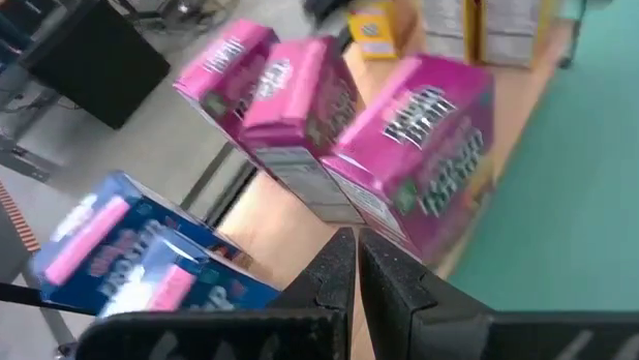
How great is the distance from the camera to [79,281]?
0.603 ft

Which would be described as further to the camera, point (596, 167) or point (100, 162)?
point (100, 162)

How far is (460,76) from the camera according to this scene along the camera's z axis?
0.463ft

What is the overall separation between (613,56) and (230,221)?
14.90 inches

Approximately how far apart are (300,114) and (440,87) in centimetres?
6.8

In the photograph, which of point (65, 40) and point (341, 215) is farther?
point (65, 40)

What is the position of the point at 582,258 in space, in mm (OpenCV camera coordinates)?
(185, 55, 229)

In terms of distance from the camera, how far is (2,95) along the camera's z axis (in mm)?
2208

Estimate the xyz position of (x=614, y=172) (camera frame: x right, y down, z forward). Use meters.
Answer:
(0.224, -0.006, 0.248)

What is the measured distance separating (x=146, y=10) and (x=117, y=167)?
4.971 feet

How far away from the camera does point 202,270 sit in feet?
0.483

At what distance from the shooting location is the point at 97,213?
0.191 metres

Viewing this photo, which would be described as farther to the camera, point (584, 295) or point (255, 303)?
point (584, 295)

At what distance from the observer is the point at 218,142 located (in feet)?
5.928

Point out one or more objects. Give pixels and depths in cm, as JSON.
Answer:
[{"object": "pink boxes", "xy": [426, 149], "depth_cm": 13.4}]

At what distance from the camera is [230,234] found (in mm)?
306

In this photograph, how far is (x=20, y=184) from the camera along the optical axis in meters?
2.459

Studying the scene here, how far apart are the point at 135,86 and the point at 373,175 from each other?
253.3 centimetres
